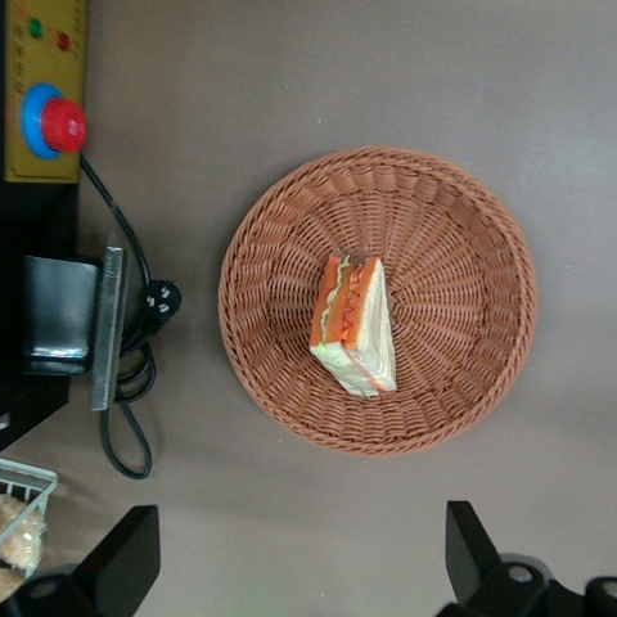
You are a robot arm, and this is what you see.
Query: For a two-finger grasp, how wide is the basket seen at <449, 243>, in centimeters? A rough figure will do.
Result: Approximately 29 cm
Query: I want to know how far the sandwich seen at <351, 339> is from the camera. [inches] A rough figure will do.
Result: Approximately 15 in
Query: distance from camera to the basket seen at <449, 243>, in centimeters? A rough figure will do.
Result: Approximately 48 cm
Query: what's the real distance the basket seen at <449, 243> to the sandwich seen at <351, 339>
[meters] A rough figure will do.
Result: Approximately 0.16 m
